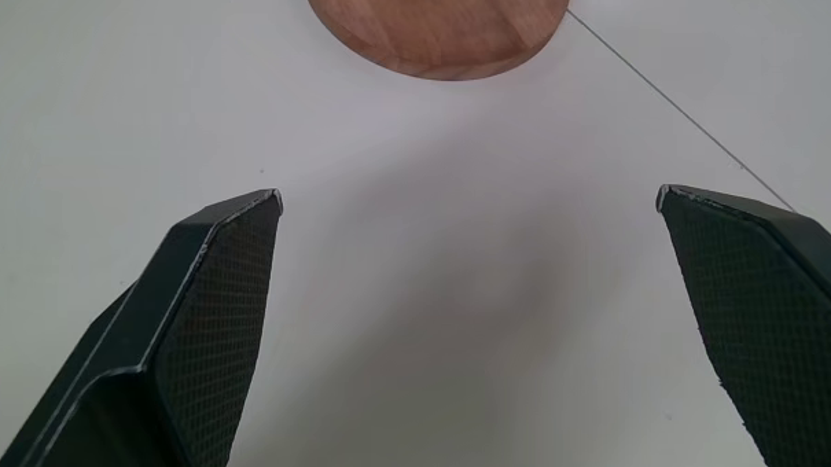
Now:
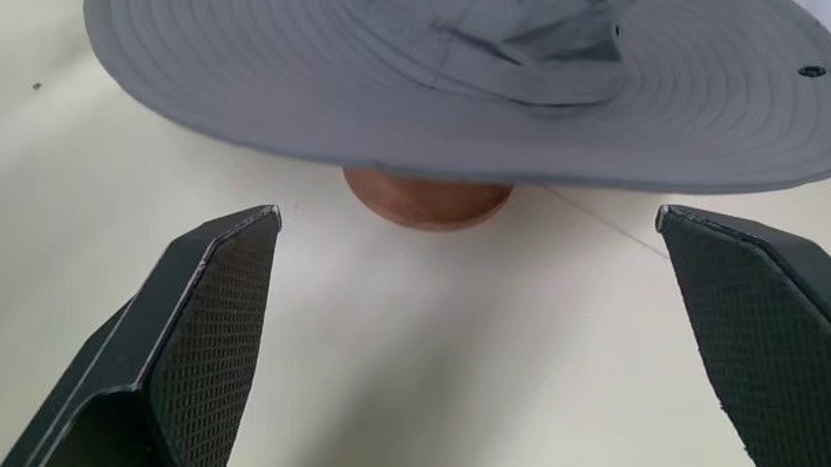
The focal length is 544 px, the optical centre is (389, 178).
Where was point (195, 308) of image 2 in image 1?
on the gripper
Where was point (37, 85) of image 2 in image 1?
out of view
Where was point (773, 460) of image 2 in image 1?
on the gripper
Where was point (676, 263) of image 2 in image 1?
on the gripper
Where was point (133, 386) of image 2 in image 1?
on the gripper
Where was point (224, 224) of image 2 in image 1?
on the gripper
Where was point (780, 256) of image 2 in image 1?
on the gripper
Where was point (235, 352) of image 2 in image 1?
on the gripper
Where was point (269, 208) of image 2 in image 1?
on the gripper
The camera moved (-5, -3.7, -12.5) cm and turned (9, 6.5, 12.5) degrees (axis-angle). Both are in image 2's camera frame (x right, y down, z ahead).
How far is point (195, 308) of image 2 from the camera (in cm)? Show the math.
Same point in image 1: it moves with the camera, so can't triangulate
Estimated depth ≈ 6.7 cm
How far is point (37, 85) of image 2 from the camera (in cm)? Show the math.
Same point in image 1: out of view, so can't triangulate
Estimated depth ≈ 38.3 cm
